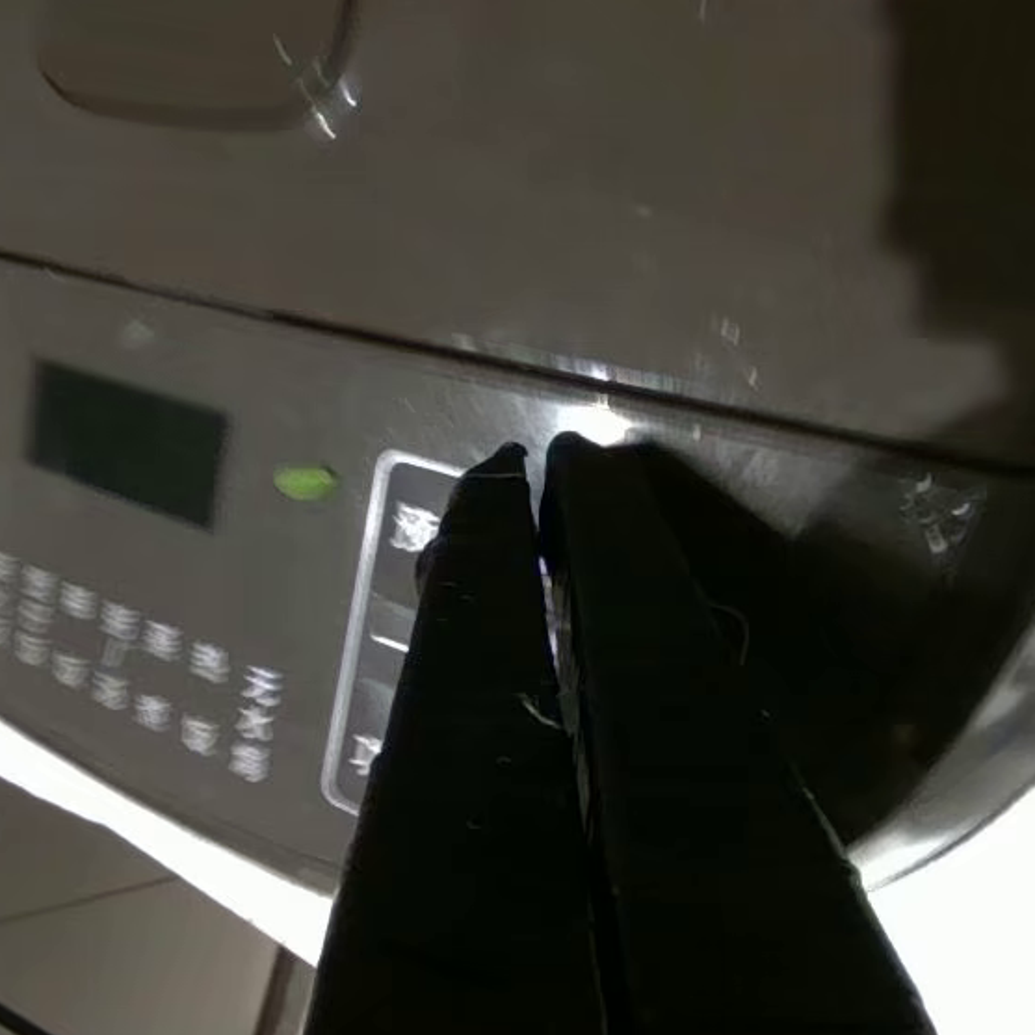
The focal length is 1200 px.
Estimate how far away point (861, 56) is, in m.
0.112
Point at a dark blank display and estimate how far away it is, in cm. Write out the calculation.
Pixel: (132, 441)
Endpoints: (110, 493), (140, 389)
Size in the image = √((140 − 110)² + (493 − 389)²) = 108 px
Actual size ≈ 1.5 cm
Depth = focal length × actual size / size in the image = 1200 × 1.5 / 108 = 16.7 cm
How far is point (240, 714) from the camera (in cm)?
15.8
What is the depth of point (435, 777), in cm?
8.8
